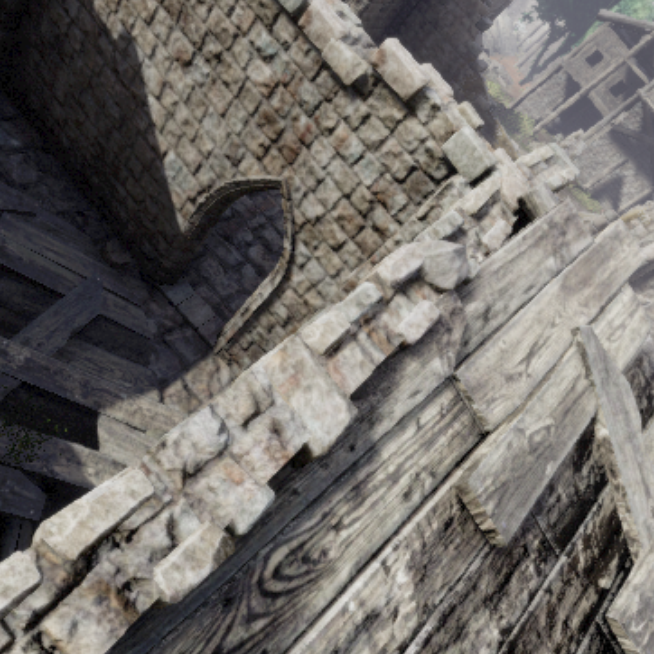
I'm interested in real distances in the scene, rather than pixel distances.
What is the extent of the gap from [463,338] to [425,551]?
2077 millimetres

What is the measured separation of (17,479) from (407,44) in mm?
25436

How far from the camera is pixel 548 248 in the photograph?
7.05 meters

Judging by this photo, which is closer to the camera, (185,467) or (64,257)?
(185,467)

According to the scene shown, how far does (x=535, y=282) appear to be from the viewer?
264 inches

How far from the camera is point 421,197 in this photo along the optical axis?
8556 millimetres

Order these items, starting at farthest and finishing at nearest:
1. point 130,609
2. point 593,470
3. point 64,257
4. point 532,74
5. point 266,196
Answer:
point 532,74, point 266,196, point 64,257, point 593,470, point 130,609

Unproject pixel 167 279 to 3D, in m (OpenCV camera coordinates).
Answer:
(-3.45, -1.01, 12.23)

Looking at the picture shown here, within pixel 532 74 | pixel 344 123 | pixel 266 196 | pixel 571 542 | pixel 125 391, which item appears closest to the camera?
pixel 571 542

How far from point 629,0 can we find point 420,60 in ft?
89.7

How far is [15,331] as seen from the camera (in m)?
9.64

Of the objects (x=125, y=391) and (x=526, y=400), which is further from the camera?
(x=125, y=391)

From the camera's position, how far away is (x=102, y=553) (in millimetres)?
2763

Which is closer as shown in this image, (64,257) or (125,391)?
(125,391)

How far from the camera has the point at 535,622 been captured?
17.1 feet

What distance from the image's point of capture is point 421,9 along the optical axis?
26.2 metres

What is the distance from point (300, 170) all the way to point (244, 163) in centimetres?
113

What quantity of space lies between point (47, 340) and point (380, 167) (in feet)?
20.7

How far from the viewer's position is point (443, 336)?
550cm

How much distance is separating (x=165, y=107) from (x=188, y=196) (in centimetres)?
157

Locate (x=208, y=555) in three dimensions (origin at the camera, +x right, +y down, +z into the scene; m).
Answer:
(-0.65, 1.24, 3.04)

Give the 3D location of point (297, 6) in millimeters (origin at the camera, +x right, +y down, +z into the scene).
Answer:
(-446, -4481, 8295)

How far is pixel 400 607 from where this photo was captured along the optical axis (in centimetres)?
446
